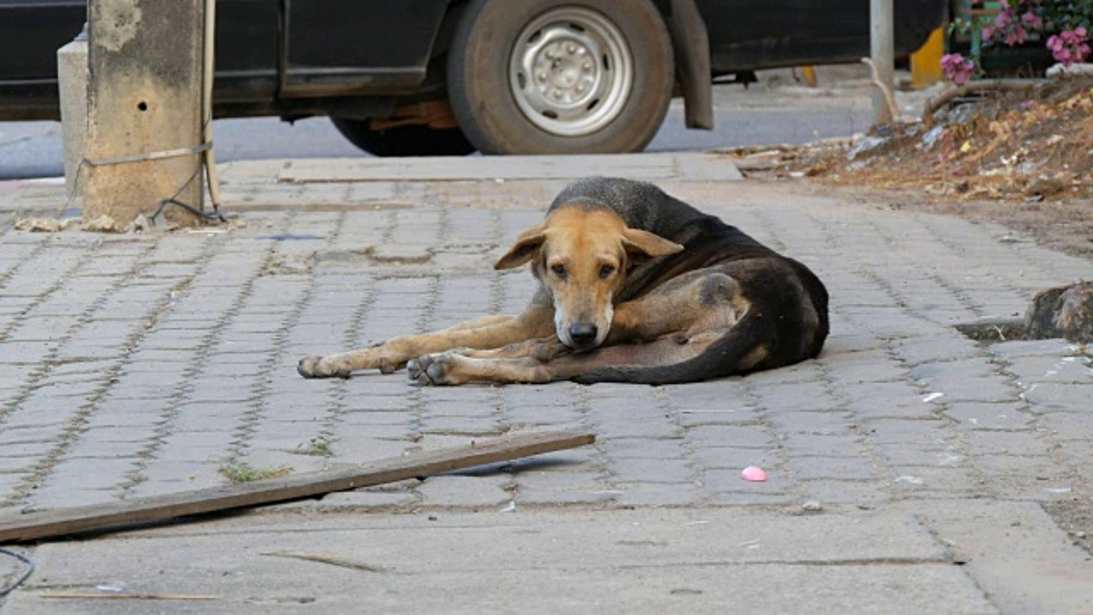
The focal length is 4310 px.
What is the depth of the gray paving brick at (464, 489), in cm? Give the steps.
Edge pixels: (417, 491), (508, 492)
Physical span ≈ 23.0 cm
Span in the image = √((508 − 417)² + (492 − 491)²) = 91 px
Depth = focal length × physical span ÷ span in the image = 4310 × 23.0 ÷ 91 = 1089.3 cm
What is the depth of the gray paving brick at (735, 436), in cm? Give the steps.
Edge pixels: (688, 436), (772, 436)
Physical span ≈ 23.9 cm
Span in the image = 772 − 688 = 84 px
Depth = focal length × physical span ÷ span in the image = 4310 × 23.9 ÷ 84 = 1226.3 cm
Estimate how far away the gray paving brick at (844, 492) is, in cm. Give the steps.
Edge pixels: (801, 490), (889, 494)
Physical span ≈ 22.2 cm
Span in the image = √((889 − 801)² + (494 − 490)²) = 88 px
Depth = focal length × physical span ÷ span in the image = 4310 × 22.2 ÷ 88 = 1087.3 cm
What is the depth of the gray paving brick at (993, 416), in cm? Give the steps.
Edge pixels: (945, 414), (1030, 416)
Physical span ≈ 24.5 cm
Span in the image = √((1030 − 945)² + (416 − 414)²) = 85 px
Depth = focal length × physical span ÷ span in the image = 4310 × 24.5 ÷ 85 = 1242.3 cm
